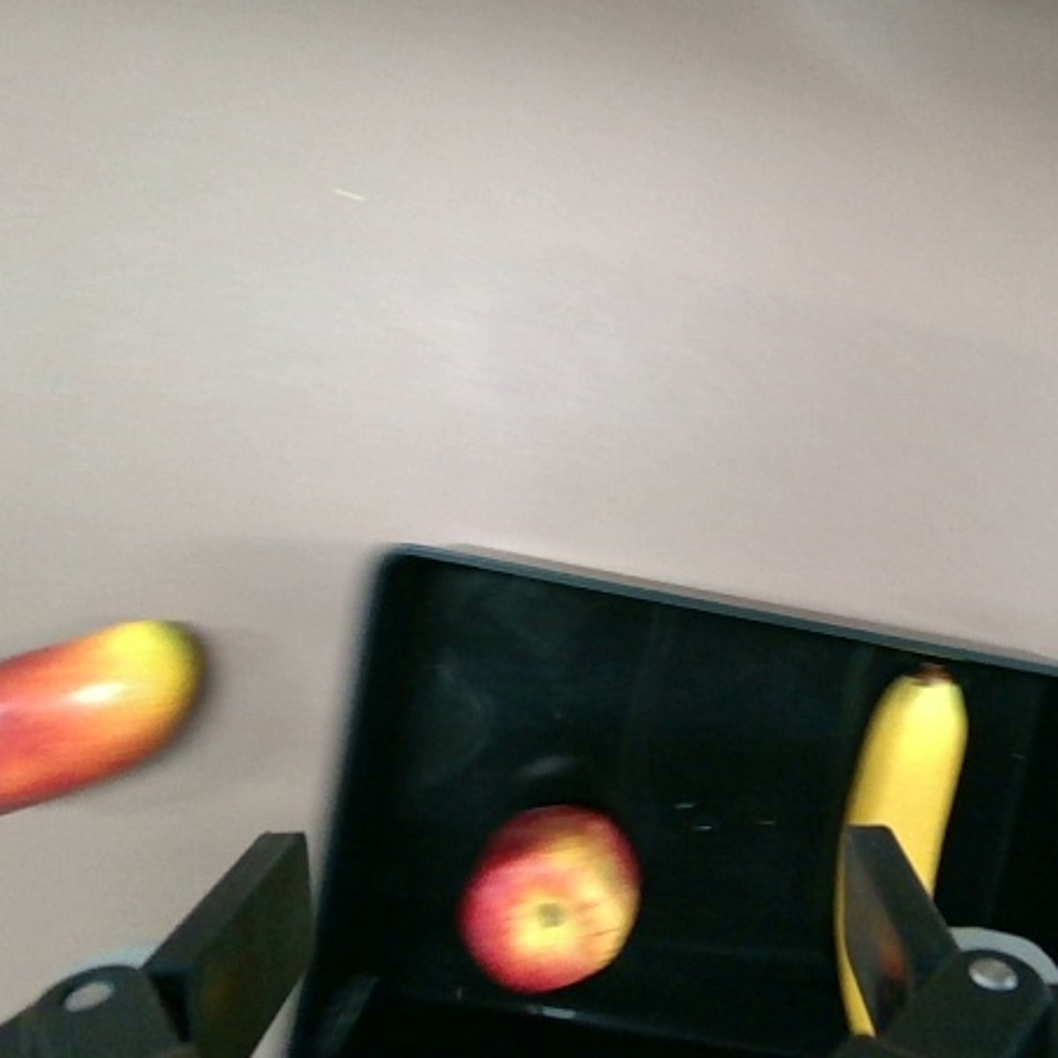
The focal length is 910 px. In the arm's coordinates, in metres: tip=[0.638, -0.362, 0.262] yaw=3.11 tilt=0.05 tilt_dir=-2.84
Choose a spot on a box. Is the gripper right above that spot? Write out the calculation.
Box: pixel (773, 619)
Spot straight below the gripper: (592, 596)
Offset right in the picture ≈ 0.073 m
Offset up in the picture ≈ 0.001 m
Picture right, in the arm's axes = (cos(yaw), sin(yaw)) = (cos(3.11), sin(3.11)) = (-1.000, 0.032)
Picture up, in the arm's axes = (-sin(yaw), cos(yaw)) = (-0.032, -1.000)
Move = offset right * picture right + offset up * picture up = 0.073 * (-1.000, 0.032) + 0.001 * (-0.032, -1.000) = (-0.073, 0.001) m
Target = tip + move = (0.638, -0.362) + (-0.073, 0.001) = (0.565, -0.361) m
Distance to move = sqrt((-0.073)^2 + 0.001^2) = 0.073 m
Lined up (within 0.02 m)? 0.073 >= 0.02, so no
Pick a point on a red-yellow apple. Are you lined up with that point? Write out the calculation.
Red-yellow apple: pixel (551, 895)
Spot straight below the gripper: (592, 596)
Offset right in the picture ≈ -0.019 m
Offset up in the picture ≈ -0.113 m
Picture right, in the arm's axes = (cos(yaw), sin(yaw)) = (cos(3.11), sin(3.11)) = (-1.000, 0.032)
Picture up, in the arm's axes = (-sin(yaw), cos(yaw)) = (-0.032, -1.000)
Move = offset right * picture right + offset up * picture up = -0.019 * (-1.000, 0.032) + (-0.113) * (-0.032, -1.000) = (0.023, 0.112) m
Target = tip + move = (0.638, -0.362) + (0.023, 0.112) = (0.661, -0.250) m
Distance to move = sqrt(0.023^2 + 0.112^2) = 0.114 m
Lined up (within 0.02 m)? 0.114 >= 0.02, so no
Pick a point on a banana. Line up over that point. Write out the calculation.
Banana: pixel (909, 787)
Spot straight below the gripper: (592, 596)
Offset right in the picture ≈ 0.137 m
Offset up in the picture ≈ -0.080 m
Picture right, in the arm's axes = (cos(yaw), sin(yaw)) = (cos(3.11), sin(3.11)) = (-1.000, 0.032)
Picture up, in the arm's axes = (-sin(yaw), cos(yaw)) = (-0.032, -1.000)
Move = offset right * picture right + offset up * picture up = 0.137 * (-1.000, 0.032) + (-0.080) * (-0.032, -1.000) = (-0.134, 0.084) m
Target = tip + move = (0.638, -0.362) + (-0.134, 0.084) = (0.504, -0.278) m
Distance to move = sqrt((-0.134)^2 + 0.084^2) = 0.158 m
Lined up before the move (within 0.02 m)? 0.158 >= 0.02, so no
